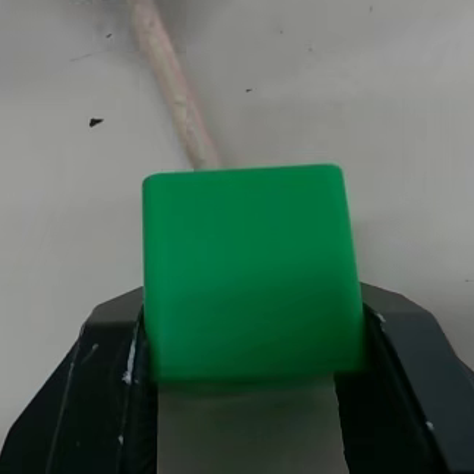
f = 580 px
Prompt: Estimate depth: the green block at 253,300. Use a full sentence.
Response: Measured from the camera, the green block at 253,300 is 2.9 in away.

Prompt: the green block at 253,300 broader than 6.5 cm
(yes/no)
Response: No.

